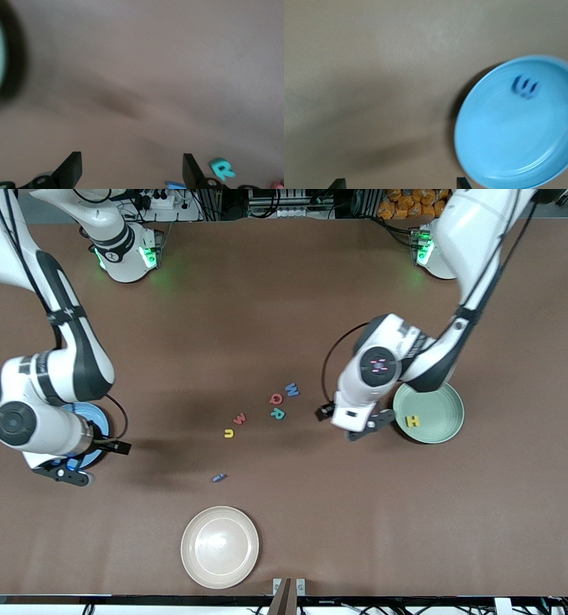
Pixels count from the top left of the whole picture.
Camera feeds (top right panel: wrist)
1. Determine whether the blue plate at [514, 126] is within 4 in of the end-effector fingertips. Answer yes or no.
no
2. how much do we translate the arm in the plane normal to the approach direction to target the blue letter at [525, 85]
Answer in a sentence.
Move the gripper 6.6 in right and 3.4 in up.
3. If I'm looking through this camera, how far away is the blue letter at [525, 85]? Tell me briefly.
Approximately 10.2 in.
